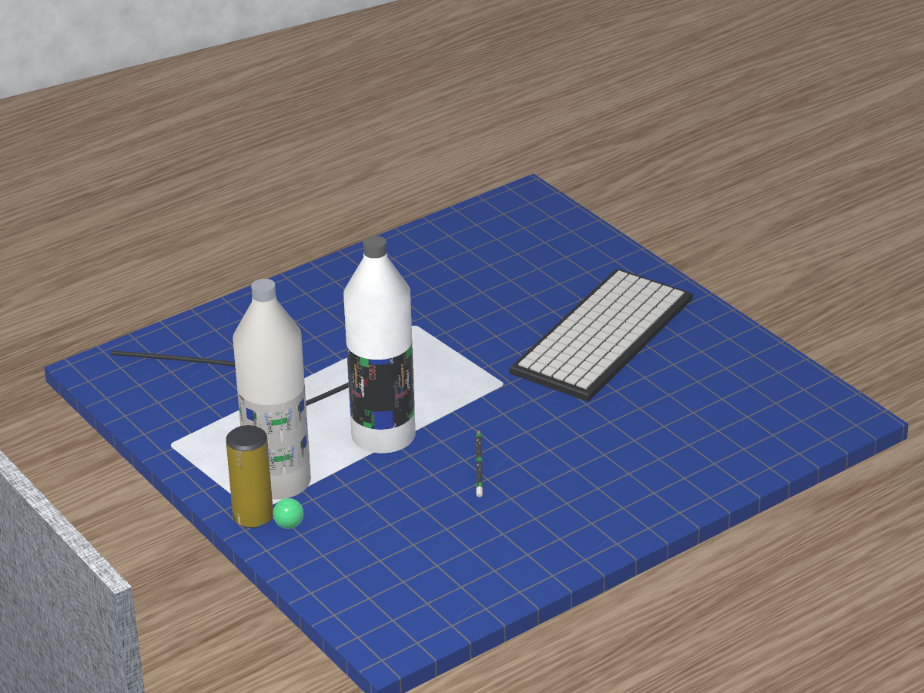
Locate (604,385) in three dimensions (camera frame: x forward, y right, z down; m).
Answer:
(3.446, 0.200, 0.055)

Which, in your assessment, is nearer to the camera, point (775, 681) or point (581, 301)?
point (581, 301)

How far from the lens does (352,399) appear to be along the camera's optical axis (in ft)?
10.85

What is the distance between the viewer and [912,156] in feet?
17.37

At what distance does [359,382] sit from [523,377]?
29.3 cm

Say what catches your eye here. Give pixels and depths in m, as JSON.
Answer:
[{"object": "bottle", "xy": [274, 387], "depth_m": 3.148}, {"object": "pen", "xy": [479, 464], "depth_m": 3.292}]

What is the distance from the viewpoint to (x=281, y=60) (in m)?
5.71

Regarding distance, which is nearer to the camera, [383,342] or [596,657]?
[383,342]

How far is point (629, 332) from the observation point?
3532 mm

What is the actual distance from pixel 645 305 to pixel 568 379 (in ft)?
0.71

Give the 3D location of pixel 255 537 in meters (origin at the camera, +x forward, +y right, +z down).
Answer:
(3.187, -0.268, 0.248)

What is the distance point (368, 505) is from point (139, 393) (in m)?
0.42

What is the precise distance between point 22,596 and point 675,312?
1.14 meters

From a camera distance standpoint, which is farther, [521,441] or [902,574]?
[902,574]

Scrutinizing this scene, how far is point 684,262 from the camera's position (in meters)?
4.97

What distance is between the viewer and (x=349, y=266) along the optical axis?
3.71 meters

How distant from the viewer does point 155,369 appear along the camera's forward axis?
350.1 centimetres

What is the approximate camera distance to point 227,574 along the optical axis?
165.03 inches
